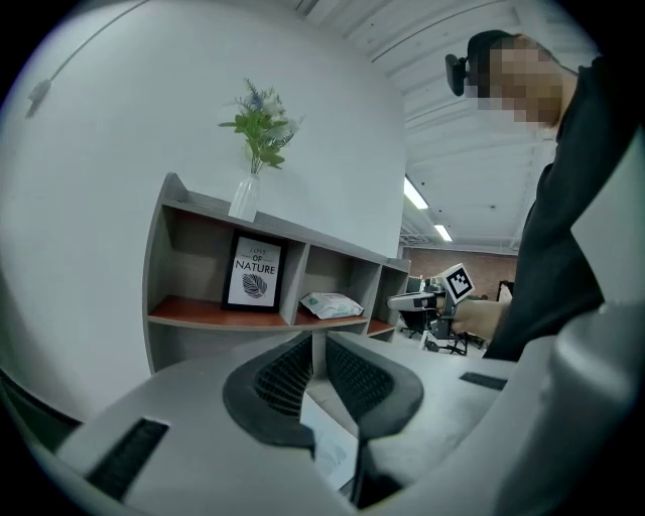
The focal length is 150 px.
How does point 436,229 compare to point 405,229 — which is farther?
point 405,229

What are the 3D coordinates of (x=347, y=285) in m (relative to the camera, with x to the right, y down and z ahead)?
(0.104, 0.115, 0.629)

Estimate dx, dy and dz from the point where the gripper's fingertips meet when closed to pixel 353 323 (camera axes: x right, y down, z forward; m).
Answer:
(0.094, 0.161, 0.368)

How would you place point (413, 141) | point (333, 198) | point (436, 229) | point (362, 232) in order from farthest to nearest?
point (436, 229)
point (413, 141)
point (362, 232)
point (333, 198)

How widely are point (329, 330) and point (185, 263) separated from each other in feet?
1.795

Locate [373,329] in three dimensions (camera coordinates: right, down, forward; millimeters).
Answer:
(216, 300, 595)

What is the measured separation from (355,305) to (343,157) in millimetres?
586

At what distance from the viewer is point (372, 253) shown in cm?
70.6

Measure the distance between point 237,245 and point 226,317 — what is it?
18.2 cm

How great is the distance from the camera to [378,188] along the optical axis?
0.710m

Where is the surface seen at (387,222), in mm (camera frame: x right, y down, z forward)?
(350, -196, 772)

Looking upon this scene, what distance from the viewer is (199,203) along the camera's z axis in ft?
1.005

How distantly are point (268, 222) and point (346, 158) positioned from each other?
436 millimetres

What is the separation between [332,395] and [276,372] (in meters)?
0.652

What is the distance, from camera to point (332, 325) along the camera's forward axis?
0.425m

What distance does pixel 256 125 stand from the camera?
0.237 metres

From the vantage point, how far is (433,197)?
8.546 ft

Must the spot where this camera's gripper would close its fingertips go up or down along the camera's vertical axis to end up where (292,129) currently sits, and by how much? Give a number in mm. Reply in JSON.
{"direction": "up", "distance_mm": 364}

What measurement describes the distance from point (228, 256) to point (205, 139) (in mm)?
336

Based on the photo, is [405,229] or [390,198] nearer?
[390,198]

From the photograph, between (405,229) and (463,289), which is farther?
(405,229)

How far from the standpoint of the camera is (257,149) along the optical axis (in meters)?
0.281

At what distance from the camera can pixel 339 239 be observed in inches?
22.65

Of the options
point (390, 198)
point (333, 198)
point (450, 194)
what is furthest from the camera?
point (450, 194)

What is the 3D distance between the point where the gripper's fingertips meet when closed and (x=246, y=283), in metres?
0.334

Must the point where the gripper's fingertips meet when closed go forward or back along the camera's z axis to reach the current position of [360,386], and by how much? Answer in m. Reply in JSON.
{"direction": "back", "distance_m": 0.041}

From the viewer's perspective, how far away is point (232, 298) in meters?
0.344
